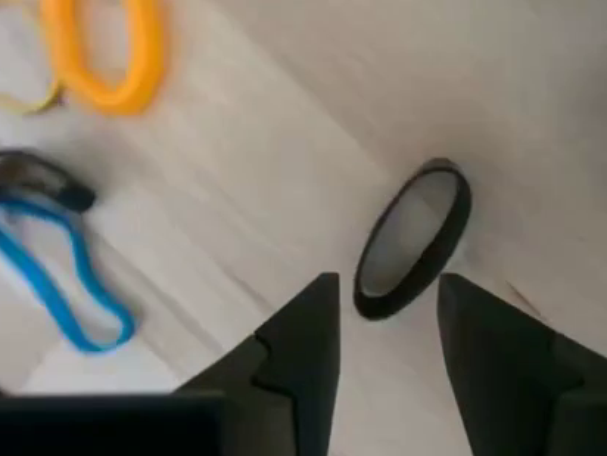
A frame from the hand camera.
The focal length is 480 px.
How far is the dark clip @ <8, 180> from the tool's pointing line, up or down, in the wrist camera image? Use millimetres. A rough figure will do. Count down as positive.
-6

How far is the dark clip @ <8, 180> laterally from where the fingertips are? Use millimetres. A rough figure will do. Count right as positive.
-135

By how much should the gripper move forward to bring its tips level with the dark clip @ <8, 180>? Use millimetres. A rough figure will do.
70

